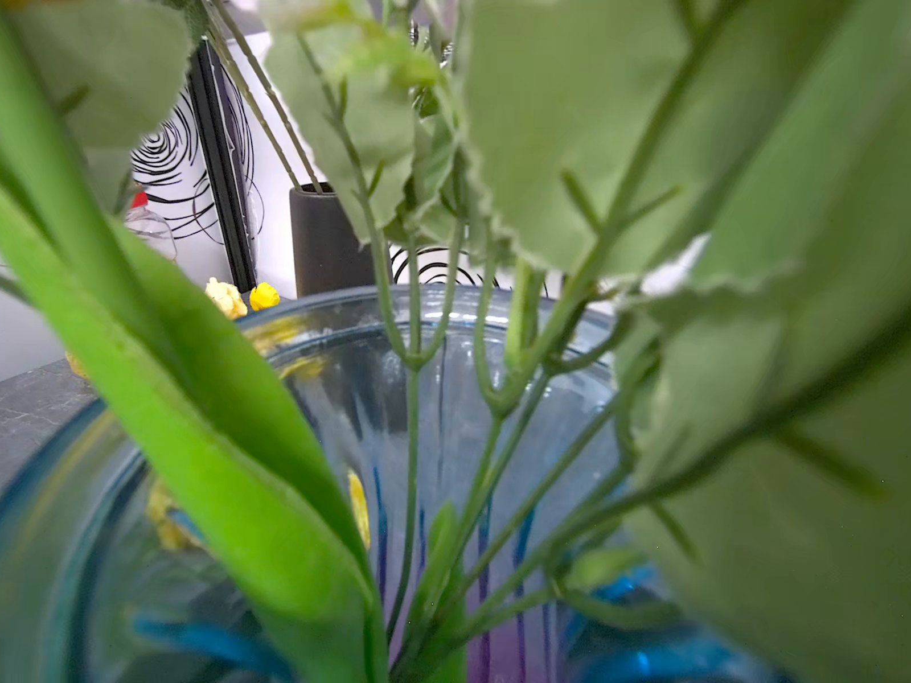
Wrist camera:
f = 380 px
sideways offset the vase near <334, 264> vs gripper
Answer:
Left: 78 millimeters.
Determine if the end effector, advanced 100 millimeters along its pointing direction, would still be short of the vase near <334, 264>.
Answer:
Yes.
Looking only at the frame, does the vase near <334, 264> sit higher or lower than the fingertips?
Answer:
Higher.
